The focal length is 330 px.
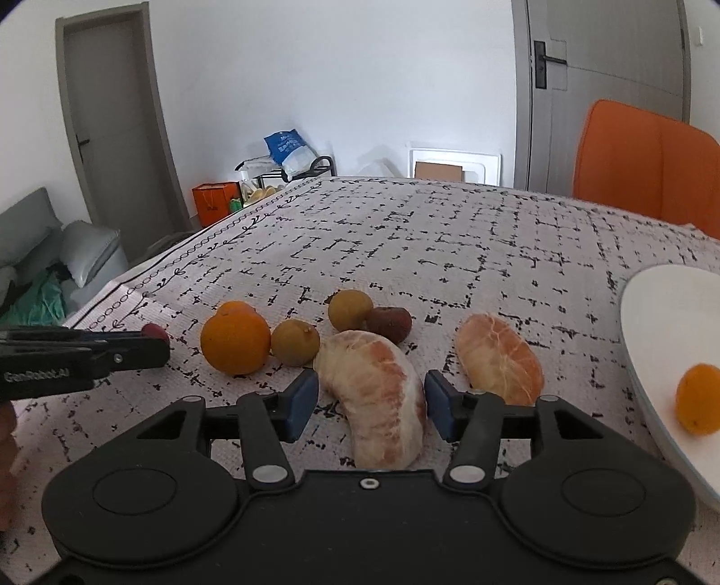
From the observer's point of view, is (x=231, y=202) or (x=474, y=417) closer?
(x=474, y=417)

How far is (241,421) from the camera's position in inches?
3.02

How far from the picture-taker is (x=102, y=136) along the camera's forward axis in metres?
1.582

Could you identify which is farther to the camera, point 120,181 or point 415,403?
point 120,181

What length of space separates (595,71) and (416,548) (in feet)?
5.536

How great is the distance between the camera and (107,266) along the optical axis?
1.159m

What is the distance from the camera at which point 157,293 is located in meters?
0.266

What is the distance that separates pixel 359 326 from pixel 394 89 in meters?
1.646

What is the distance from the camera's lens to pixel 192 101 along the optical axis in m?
1.932

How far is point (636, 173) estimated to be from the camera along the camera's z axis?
46.7 centimetres

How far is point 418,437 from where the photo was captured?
128mm

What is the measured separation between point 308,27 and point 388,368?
1.987 m

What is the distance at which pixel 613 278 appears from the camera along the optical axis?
0.720 ft

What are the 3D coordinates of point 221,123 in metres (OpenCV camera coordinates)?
(-1.045, -1.230, 1.967)

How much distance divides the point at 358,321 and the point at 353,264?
0.080 meters

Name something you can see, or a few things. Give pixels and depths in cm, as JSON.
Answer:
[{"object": "white bowl", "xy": [651, 324], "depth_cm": 15.2}, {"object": "pomelo segment", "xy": [499, 357], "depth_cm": 15.7}]

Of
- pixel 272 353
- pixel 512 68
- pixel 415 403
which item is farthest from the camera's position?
pixel 512 68

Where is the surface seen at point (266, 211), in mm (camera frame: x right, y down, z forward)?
(-133, -110, 406)
